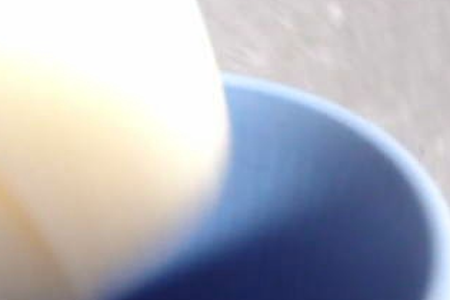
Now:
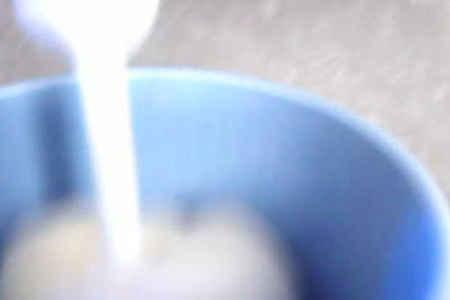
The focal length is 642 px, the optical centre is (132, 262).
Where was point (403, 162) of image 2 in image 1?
moved
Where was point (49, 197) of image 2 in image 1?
out of view
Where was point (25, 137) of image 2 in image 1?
out of view
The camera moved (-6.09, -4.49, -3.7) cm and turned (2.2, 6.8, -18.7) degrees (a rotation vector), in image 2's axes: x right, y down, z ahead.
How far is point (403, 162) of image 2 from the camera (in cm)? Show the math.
In image 1: it moved, so can't triangulate
Depth by eye ≈ 8.1 cm
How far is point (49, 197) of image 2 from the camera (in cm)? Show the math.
In image 1: out of view, so can't triangulate
Depth by eye ≈ 11.7 cm
